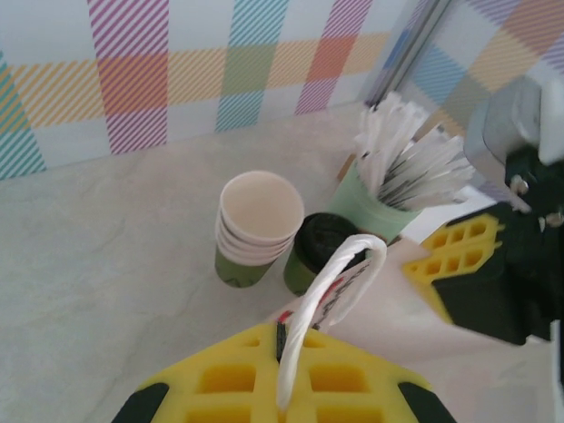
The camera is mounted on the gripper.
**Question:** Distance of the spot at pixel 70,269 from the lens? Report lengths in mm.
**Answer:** 431 millimeters

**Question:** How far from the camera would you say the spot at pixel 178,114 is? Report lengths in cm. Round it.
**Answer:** 55 centimeters

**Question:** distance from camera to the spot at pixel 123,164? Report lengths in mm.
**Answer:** 540 millimeters

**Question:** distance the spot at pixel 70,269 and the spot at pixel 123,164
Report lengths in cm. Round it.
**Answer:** 18 centimeters

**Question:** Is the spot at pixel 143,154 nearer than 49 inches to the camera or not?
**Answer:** yes

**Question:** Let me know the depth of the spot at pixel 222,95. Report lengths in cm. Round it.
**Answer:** 57 centimeters

